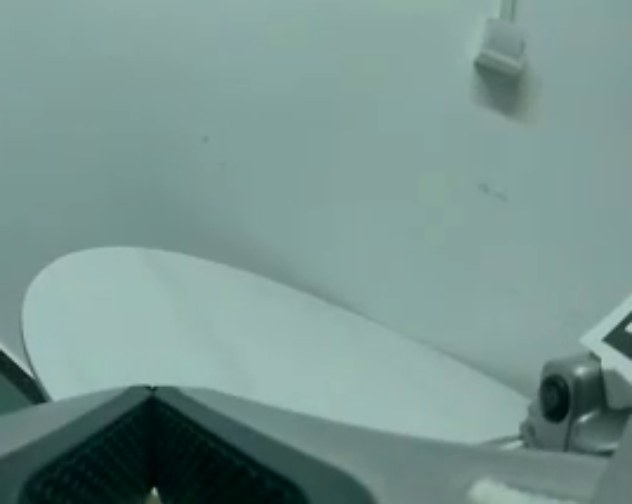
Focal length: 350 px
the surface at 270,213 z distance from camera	74.1 cm
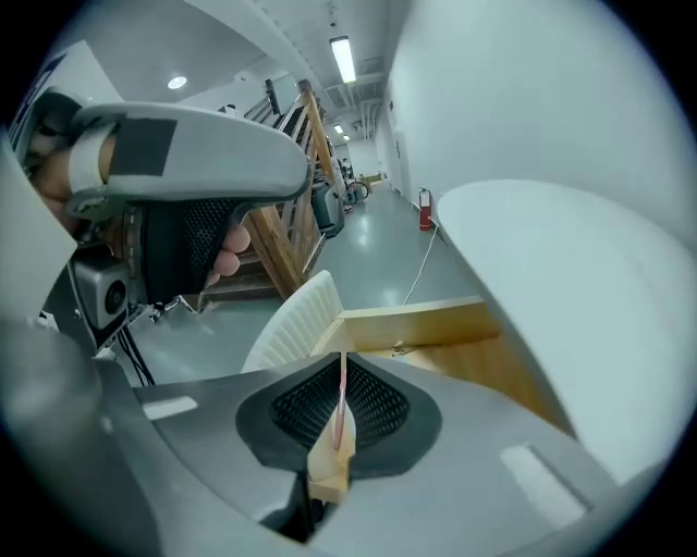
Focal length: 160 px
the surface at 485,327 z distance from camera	21.1 cm
